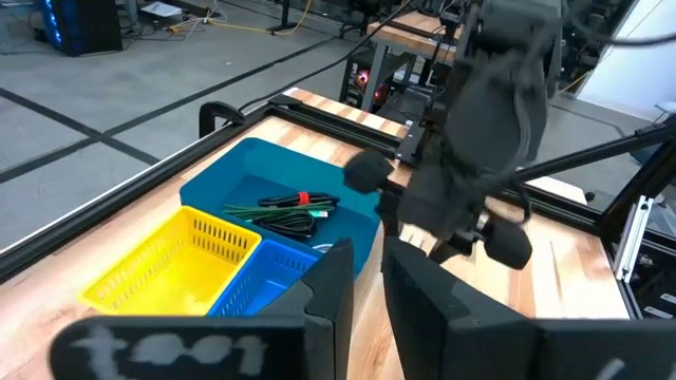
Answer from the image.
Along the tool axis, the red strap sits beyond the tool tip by 39.9 cm.
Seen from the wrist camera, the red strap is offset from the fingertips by 6.8 cm to the left.
